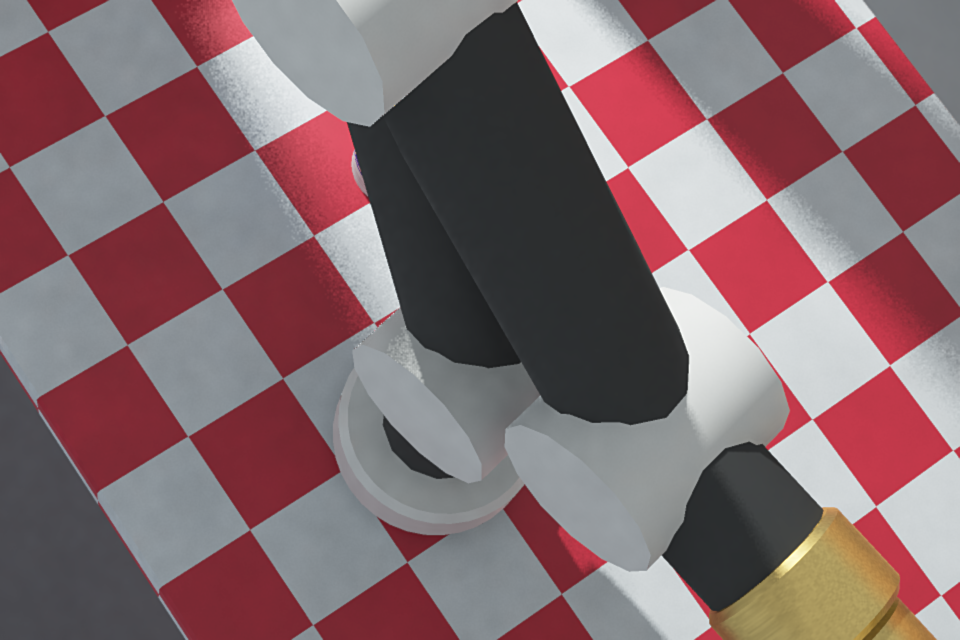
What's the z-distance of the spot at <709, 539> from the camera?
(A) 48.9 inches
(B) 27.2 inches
B
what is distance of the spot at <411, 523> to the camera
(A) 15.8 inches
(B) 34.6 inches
B
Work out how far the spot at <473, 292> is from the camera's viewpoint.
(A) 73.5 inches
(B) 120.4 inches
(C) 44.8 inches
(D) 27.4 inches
D
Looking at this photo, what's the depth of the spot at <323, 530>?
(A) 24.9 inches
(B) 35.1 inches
B
